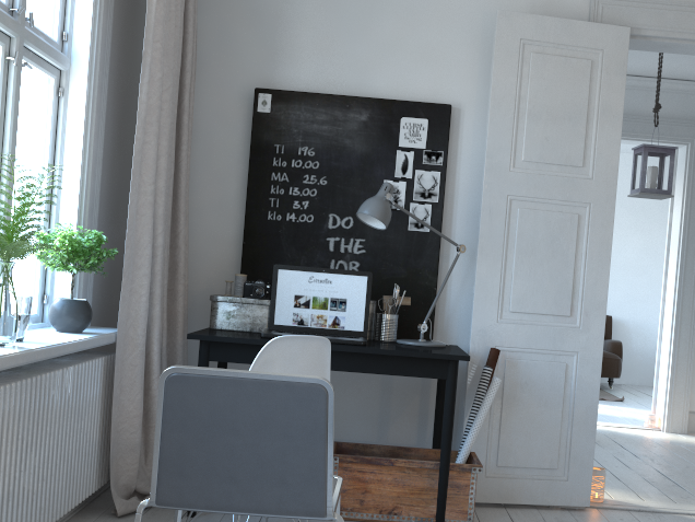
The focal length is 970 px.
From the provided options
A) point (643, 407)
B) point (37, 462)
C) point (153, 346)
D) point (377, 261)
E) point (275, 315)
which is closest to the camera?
point (37, 462)

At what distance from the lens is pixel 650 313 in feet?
38.2

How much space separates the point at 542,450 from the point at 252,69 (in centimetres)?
231

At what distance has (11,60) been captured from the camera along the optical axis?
3349 millimetres

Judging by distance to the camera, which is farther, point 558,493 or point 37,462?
point 558,493

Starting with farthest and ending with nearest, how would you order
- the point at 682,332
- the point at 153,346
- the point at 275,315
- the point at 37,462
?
the point at 682,332
the point at 275,315
the point at 153,346
the point at 37,462

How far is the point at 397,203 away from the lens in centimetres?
468

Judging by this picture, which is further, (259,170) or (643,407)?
(643,407)

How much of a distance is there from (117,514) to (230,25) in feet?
7.70

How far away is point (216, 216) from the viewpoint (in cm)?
477

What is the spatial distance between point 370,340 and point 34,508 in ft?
5.70

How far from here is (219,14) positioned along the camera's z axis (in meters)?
4.78

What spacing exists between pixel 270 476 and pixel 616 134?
9.61 feet

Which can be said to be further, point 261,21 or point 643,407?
point 643,407

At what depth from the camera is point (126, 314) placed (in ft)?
12.9

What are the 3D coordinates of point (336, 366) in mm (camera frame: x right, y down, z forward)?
(-47, 435, 4011)

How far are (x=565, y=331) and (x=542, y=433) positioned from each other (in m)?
0.51

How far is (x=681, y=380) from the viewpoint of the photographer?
7.63 metres

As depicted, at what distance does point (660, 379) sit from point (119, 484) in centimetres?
521

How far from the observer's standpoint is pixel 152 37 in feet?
12.8

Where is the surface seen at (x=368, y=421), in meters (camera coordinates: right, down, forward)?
(0.10, 0.79, 4.72)

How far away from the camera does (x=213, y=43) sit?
4782 mm

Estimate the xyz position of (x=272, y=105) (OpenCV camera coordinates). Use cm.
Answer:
(-36, -74, 471)
